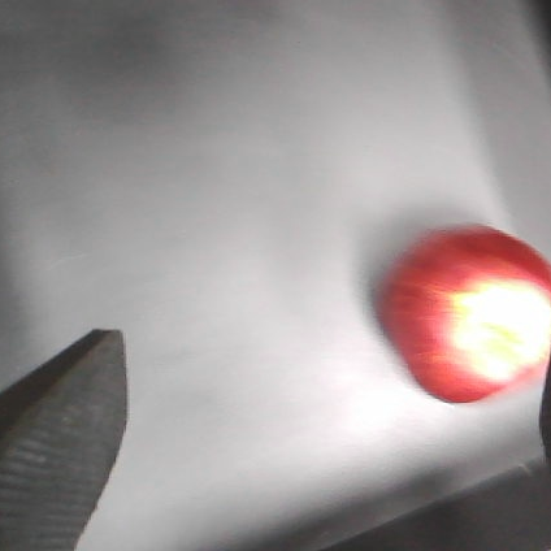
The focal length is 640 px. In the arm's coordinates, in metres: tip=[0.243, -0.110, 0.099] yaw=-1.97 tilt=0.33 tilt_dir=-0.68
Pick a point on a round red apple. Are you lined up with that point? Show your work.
Round red apple: pixel (473, 304)
Spot straight below the gripper: (297, 253)
Error right in the image: about 0.062 m
Error up in the image: about -0.008 m
Image right, in the arm's axes = (cos(yaw), sin(yaw)) = (cos(-1.97), sin(-1.97)) = (-0.389, -0.921)
Image up, in the arm's axes = (-sin(yaw), cos(yaw)) = (0.921, -0.389)
Move = error right * image right + error up * image up = 0.062 * (-0.389, -0.921) + (-0.008) * (0.921, -0.389) = (-0.031, -0.054) m
Target = tip + move = (0.243, -0.110) + (-0.031, -0.054) = (0.212, -0.164) m
Distance to move = sqrt((-0.031)^2 + (-0.054)^2) = 0.062 m
Lined up (within 0.02 m)? 0.062 >= 0.02, so no
